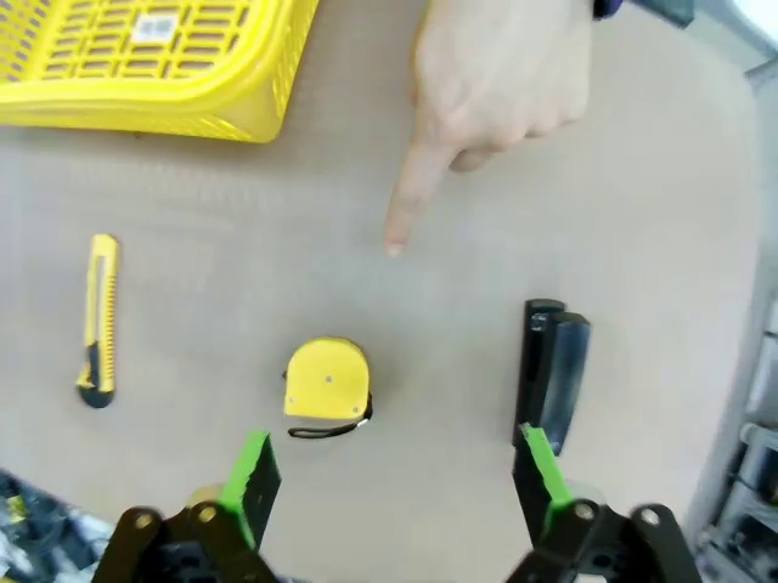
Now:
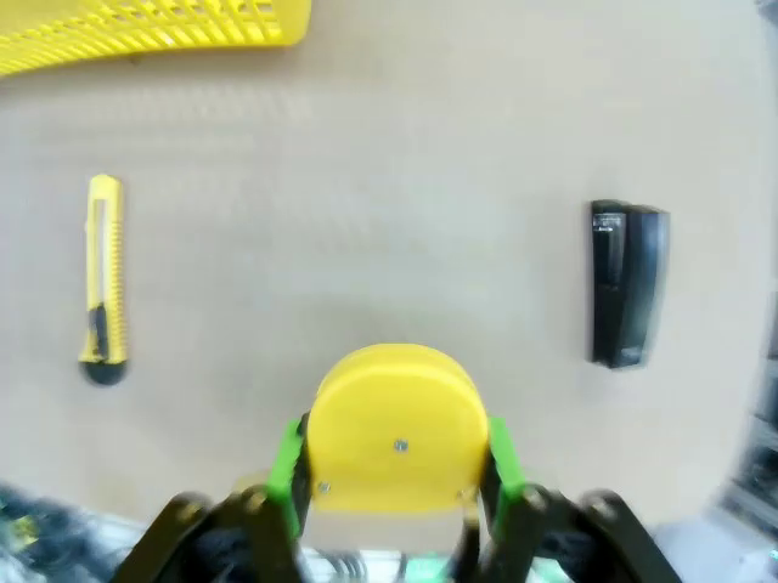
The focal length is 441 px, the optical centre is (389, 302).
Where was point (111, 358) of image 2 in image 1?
[101, 387]
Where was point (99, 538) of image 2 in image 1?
[80, 525]
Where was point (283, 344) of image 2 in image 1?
[242, 397]
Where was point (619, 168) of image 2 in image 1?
[566, 268]
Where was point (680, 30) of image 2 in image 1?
[660, 125]
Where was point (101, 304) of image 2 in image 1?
[96, 342]
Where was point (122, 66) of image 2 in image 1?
[127, 139]
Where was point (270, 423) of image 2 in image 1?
[226, 458]
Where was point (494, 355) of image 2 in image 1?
[422, 428]
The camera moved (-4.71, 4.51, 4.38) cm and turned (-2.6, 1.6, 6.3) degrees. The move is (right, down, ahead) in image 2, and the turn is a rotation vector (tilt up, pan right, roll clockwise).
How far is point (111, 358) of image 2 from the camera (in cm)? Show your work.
In image 1: (101, 387)
Lens distortion: too large to triangulate
Estimated depth ≈ 26.2 cm
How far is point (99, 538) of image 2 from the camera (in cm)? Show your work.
In image 1: (80, 525)
Lens distortion: too large to triangulate
Estimated depth ≈ 42.6 cm
